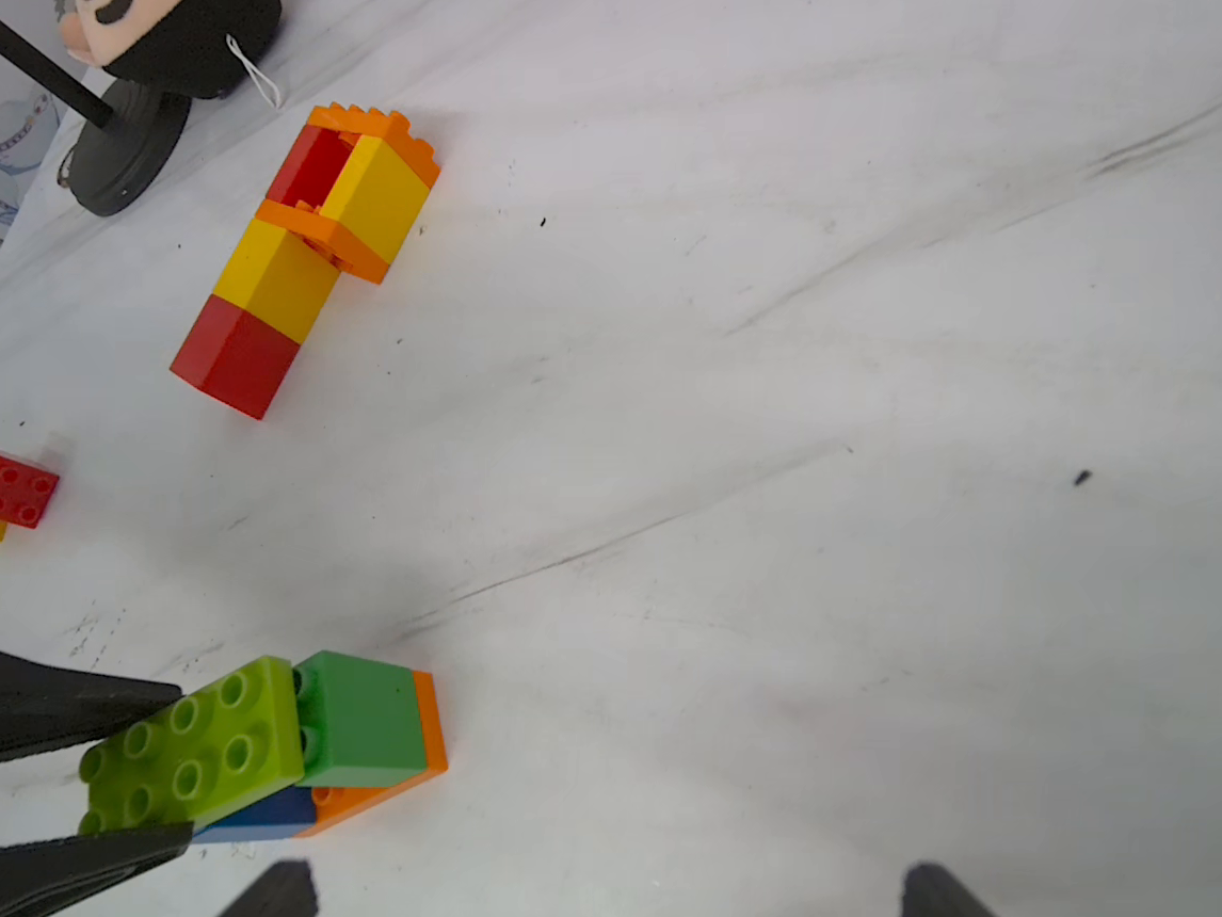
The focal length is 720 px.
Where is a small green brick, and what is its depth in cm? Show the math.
Position in the image: (211, 753)
Edges: (89, 810), (296, 712)
Apparent size = √((296 − 89)² + (810 − 712)²) = 229 px
Physical size ≈ 5.8 cm
Depth = focal length × physical size / apparent size = 720 × 5.8 / 229 = 18.2 cm
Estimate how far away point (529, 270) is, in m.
0.282
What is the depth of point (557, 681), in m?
0.222
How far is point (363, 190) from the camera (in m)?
0.304
